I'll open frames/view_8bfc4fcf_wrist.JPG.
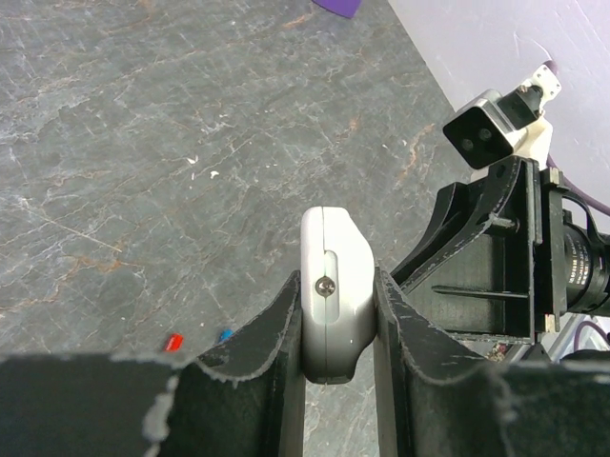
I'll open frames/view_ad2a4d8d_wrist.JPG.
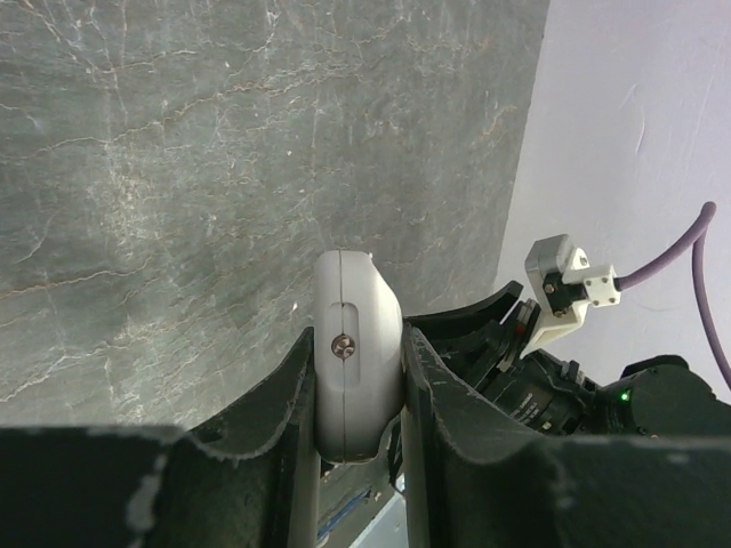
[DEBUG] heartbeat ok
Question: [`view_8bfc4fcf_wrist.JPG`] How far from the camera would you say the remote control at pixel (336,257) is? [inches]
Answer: roughly 4 in

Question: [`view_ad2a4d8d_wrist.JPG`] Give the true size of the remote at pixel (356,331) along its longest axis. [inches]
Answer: roughly 2 in

